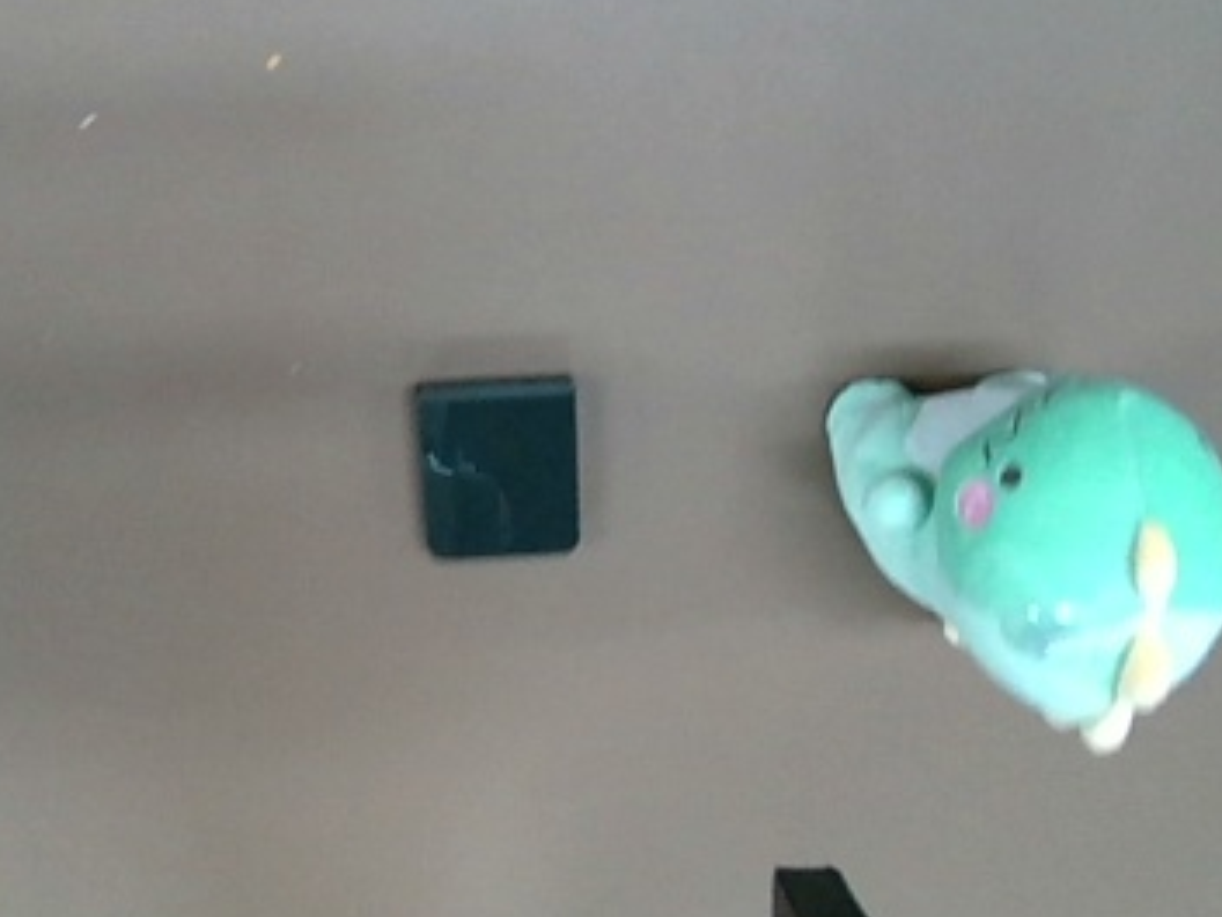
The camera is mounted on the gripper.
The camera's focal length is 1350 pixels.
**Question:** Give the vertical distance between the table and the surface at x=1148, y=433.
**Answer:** 0.155 meters

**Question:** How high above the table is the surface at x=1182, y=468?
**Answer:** 0.161 meters

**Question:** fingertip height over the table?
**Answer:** 0.440 meters

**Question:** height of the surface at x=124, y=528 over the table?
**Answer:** 0.000 meters

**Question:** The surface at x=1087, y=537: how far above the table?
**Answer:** 0.168 meters

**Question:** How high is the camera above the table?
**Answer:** 0.576 meters

